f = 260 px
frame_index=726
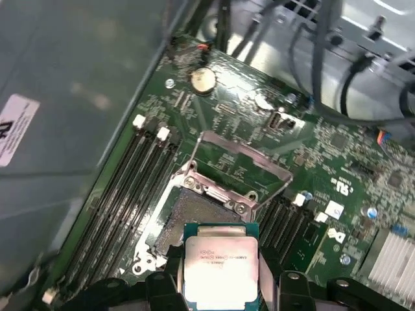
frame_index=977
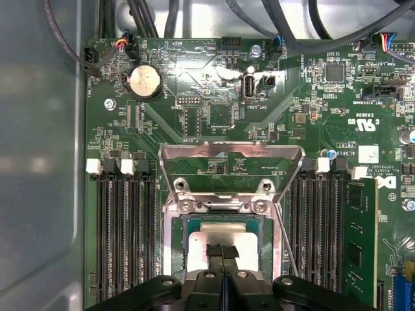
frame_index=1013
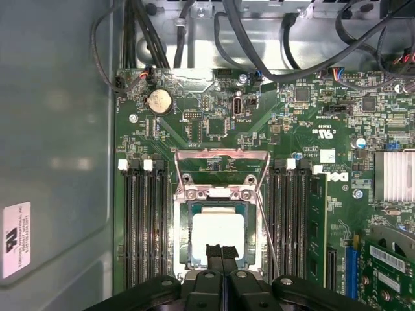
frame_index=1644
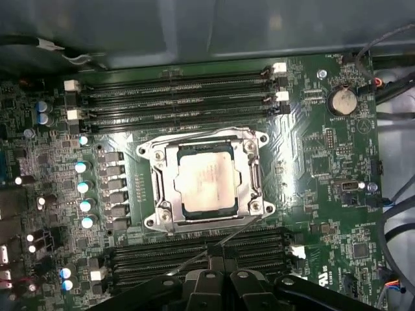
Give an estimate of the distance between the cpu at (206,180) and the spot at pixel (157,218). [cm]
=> 4.8 centimeters
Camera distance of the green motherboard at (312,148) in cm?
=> 20.8 centimeters
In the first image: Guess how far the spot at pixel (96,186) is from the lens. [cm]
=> 20.8 centimeters
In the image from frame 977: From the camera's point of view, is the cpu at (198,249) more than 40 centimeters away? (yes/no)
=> no
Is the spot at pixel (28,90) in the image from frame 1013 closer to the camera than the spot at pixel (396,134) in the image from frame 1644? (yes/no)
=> yes
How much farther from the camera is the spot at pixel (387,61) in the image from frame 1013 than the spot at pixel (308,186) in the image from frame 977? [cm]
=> 5.4 centimeters
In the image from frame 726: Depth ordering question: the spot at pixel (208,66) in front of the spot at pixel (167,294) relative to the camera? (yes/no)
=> no
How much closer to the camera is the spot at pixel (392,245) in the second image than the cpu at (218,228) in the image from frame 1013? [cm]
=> 4.9 centimeters
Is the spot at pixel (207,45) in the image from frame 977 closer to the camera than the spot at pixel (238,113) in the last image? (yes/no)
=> yes
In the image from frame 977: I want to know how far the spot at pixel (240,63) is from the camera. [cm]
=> 16.8 centimeters
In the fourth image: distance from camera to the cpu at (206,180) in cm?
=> 19.5 centimeters
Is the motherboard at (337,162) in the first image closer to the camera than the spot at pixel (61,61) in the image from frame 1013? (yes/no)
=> no
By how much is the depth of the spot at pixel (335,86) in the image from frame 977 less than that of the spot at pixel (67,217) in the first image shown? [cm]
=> 3.0 centimeters
